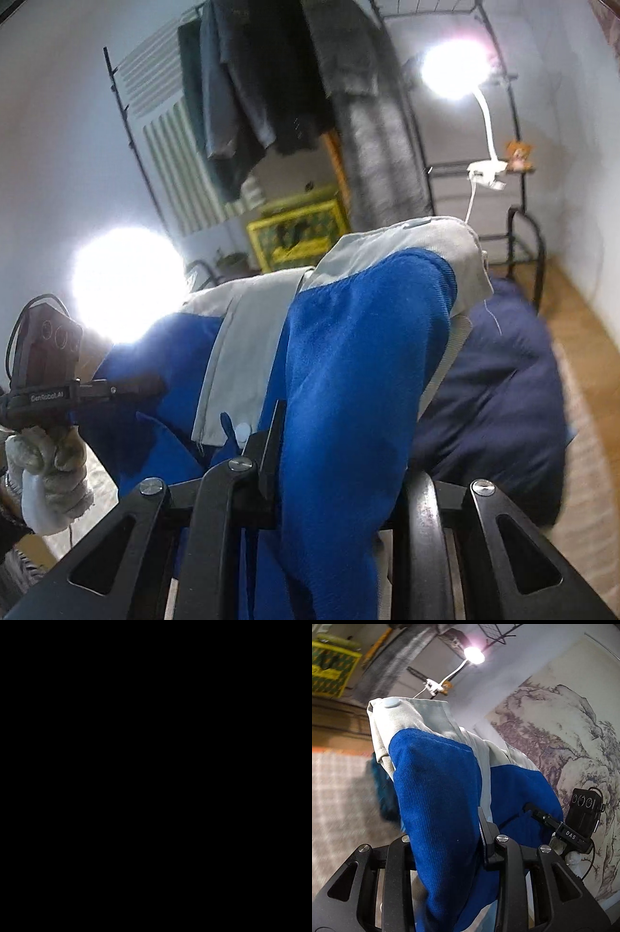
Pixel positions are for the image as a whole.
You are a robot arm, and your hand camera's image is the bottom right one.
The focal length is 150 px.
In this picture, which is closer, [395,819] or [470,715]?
[395,819]

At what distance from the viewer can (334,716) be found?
653mm

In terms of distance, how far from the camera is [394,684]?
0.593 metres

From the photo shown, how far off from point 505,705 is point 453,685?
0.656m

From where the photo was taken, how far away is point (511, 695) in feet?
3.417

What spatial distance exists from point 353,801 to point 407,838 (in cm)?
30.7

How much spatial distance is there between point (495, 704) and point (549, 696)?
47.8 cm

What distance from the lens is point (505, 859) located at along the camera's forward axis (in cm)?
6.5

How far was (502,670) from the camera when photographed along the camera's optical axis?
1.068 metres

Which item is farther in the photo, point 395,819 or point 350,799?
point 395,819

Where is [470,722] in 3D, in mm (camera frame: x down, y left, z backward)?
(-484, -44, -1235)

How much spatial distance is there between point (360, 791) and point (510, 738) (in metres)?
1.031

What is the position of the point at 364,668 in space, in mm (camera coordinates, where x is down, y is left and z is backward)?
(-545, 491, -435)

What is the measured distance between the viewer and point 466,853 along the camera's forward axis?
7.6cm

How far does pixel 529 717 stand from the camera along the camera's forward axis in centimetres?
97.9

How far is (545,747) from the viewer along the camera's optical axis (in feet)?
3.065

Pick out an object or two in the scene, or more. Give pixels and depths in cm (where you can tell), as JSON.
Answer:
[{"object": "large jacket", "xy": [437, 789]}, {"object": "white snap button", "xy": [391, 702]}, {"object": "landscape mural", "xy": [571, 738], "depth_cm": 82.6}]
